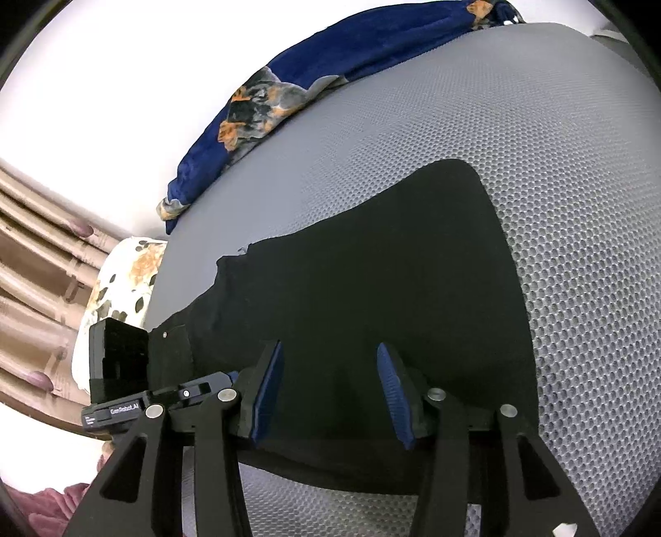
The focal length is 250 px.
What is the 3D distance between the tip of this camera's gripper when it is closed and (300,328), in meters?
0.07

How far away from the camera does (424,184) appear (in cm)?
17.1

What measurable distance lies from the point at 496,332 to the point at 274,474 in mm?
190

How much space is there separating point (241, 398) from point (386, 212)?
160mm

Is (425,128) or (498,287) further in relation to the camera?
(425,128)

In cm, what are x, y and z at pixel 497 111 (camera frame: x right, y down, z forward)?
(15.4, -15.3, 15.4)

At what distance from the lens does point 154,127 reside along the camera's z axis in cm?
47.9

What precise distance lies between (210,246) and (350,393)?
35.6cm

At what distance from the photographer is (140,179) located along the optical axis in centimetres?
64.0

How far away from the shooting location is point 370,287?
6.72 inches

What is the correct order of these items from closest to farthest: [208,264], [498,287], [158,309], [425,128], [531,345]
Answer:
[531,345] < [498,287] < [425,128] < [208,264] < [158,309]

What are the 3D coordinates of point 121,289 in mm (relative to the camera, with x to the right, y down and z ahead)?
(-672, 32, 630)

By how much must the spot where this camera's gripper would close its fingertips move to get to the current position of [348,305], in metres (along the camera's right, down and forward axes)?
(0.013, -0.019, 0.047)

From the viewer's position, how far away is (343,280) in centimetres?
18.7

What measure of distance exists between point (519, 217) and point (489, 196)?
0.091 feet

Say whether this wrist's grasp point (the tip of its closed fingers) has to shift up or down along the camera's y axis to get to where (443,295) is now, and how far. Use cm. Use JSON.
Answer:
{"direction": "up", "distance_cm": 2.7}

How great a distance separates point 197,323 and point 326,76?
0.43 m

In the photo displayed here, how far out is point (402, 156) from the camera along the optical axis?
206 millimetres

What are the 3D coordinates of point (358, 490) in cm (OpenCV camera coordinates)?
(2.0, 13.4, 11.9)

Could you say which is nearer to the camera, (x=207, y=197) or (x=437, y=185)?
(x=437, y=185)

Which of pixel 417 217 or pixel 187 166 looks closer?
pixel 417 217

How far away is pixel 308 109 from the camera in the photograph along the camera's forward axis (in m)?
0.39

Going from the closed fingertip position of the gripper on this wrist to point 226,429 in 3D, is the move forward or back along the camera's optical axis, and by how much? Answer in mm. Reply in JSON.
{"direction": "back", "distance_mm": 69}

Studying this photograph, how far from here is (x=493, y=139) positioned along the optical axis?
0.495 feet

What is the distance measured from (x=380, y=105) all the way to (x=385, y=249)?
0.711 feet

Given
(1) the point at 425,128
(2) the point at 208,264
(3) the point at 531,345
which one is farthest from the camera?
(2) the point at 208,264

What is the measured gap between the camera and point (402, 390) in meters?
0.08
